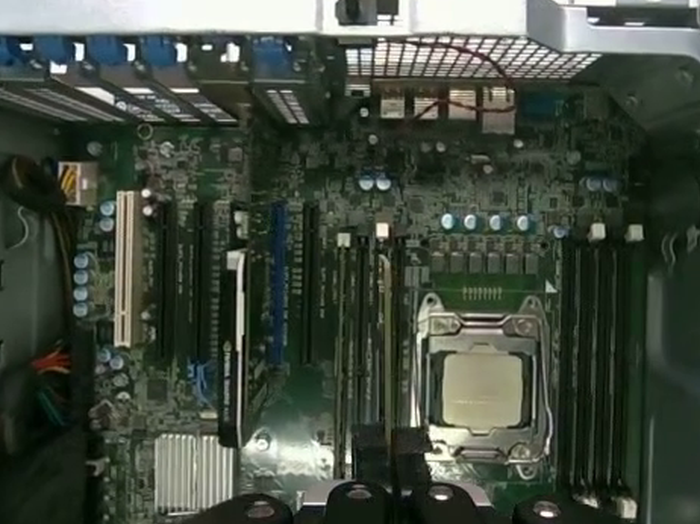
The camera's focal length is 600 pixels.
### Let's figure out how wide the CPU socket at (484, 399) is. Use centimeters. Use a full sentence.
The breadth of the CPU socket at (484, 399) is about 7.2 cm.

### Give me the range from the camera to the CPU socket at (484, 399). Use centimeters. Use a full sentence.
The CPU socket at (484, 399) lies at roughly 32.7 cm from the camera.

